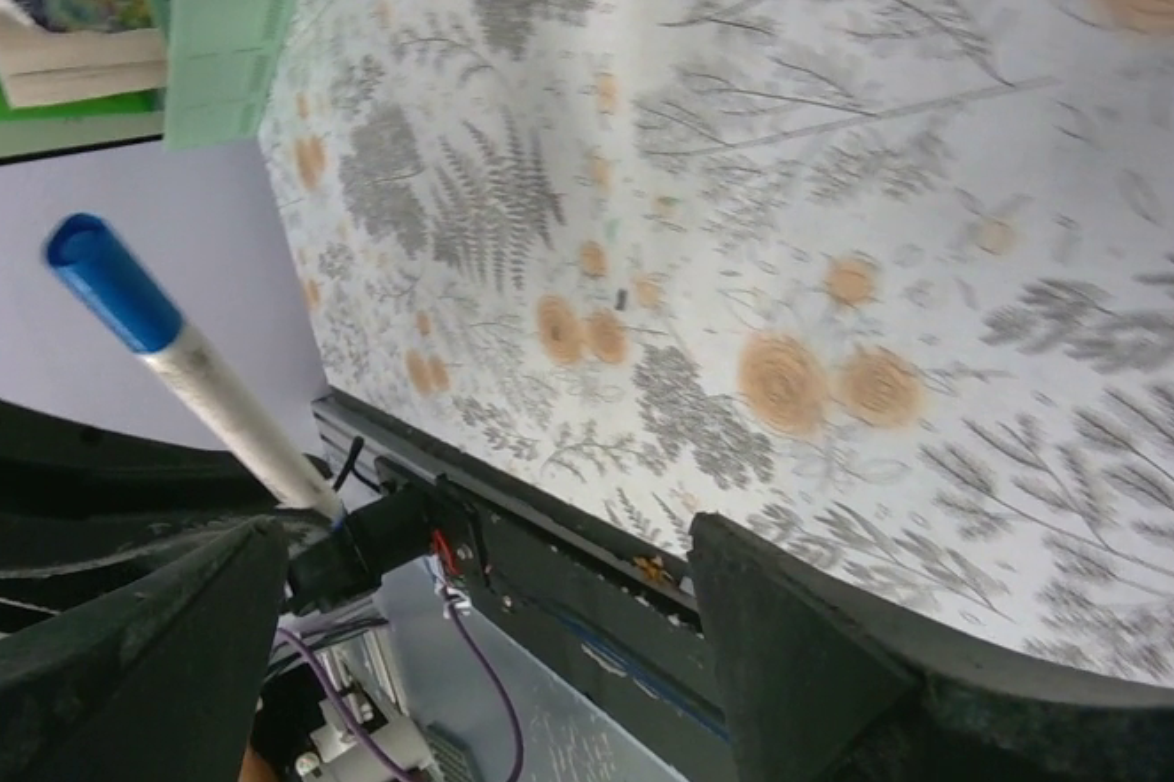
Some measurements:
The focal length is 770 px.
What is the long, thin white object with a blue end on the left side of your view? It looks like a marker pen.
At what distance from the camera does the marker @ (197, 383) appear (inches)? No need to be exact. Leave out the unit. 8
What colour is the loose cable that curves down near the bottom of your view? The loose cable is purple.
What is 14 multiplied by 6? 14 multiplied by 6 is 84.
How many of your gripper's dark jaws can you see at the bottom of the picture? I can see two dark jaws.
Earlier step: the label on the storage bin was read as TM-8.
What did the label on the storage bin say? TM-8
